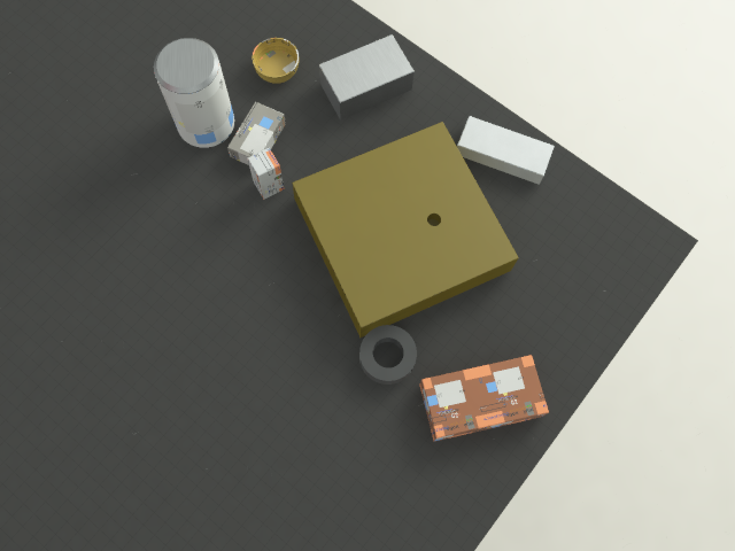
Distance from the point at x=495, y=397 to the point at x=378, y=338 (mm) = 133 millimetres
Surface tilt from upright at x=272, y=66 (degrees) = 90 deg
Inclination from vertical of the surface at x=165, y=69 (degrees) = 90 deg
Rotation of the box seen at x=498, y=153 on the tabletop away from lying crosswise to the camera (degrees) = 22 deg
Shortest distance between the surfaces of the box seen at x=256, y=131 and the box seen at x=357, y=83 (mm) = 59 millimetres
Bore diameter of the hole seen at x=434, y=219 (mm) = 15 millimetres
